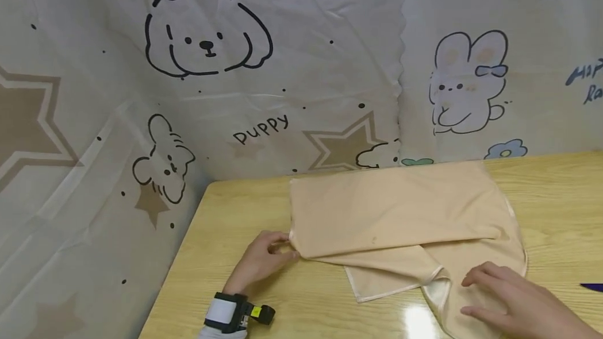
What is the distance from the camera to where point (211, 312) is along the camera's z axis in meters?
0.45

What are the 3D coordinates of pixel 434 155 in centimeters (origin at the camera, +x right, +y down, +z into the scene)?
(33.0, -3.8, 69.8)

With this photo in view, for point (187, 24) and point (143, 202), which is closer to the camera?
point (187, 24)

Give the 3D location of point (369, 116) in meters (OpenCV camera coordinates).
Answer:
(0.148, -0.128, 0.613)

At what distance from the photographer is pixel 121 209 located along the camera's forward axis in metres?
0.54

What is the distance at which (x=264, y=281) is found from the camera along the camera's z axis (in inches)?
22.75

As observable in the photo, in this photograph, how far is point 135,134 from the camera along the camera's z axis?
62.0 centimetres

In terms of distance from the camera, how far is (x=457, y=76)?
0.55m

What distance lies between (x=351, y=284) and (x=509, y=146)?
1.664ft

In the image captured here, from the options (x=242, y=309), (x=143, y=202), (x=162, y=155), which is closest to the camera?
(x=242, y=309)

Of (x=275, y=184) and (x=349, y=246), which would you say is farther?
(x=275, y=184)

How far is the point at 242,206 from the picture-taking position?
725mm

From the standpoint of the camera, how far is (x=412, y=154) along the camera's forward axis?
27.55 inches

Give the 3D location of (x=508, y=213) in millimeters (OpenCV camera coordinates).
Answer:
(415, 98, 562)

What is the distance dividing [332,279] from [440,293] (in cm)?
18.7

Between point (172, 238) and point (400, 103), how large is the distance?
60.2cm

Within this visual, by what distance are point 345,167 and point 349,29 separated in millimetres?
366

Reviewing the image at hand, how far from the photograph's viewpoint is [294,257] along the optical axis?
577 mm

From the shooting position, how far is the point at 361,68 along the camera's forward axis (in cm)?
52.0

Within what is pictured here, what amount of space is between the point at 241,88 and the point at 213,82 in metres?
0.05

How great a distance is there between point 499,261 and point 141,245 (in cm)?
67.1

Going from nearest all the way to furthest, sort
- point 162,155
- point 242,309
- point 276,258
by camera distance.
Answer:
point 242,309 → point 276,258 → point 162,155
